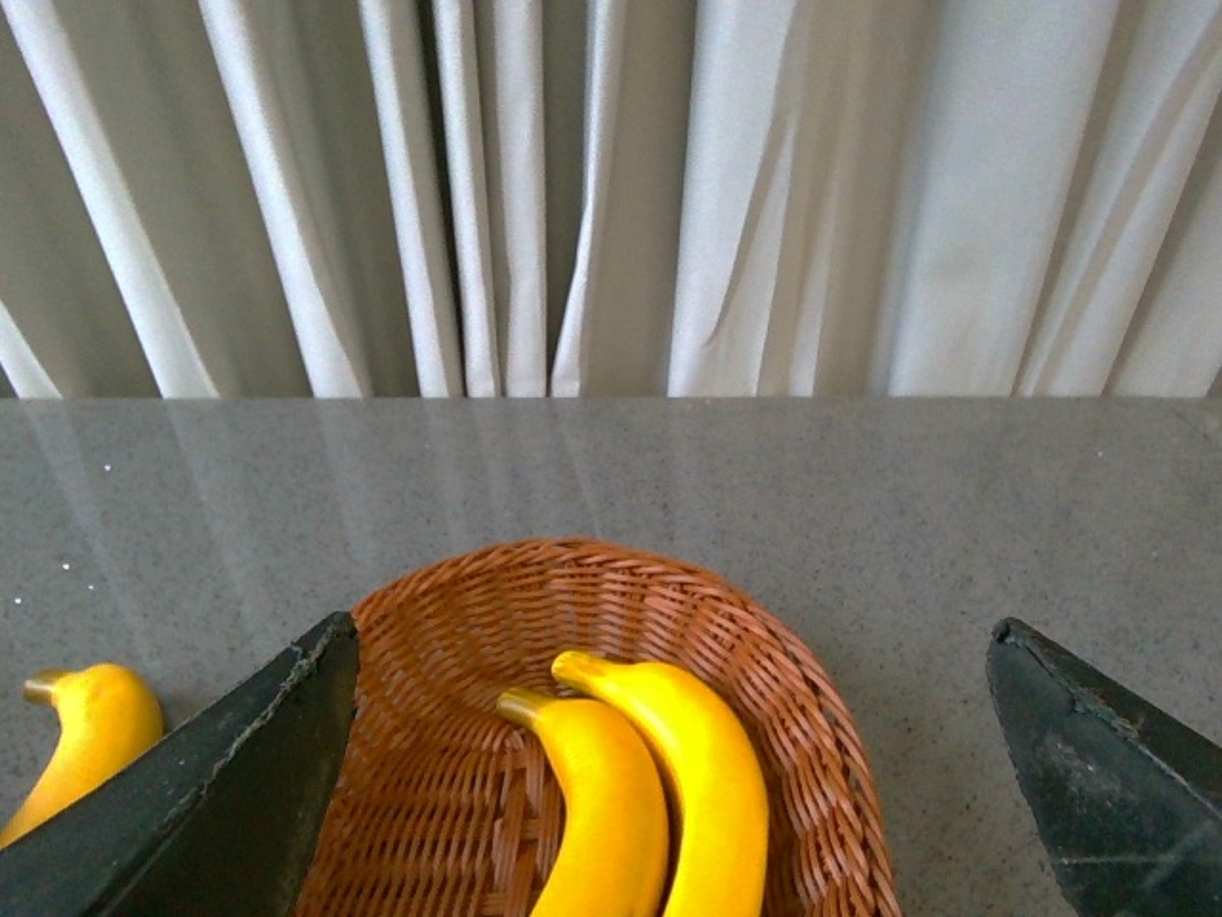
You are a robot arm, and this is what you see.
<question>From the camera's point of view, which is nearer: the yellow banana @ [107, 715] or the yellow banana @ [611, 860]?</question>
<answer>The yellow banana @ [611, 860]</answer>
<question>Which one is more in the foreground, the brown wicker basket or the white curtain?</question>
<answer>The brown wicker basket</answer>
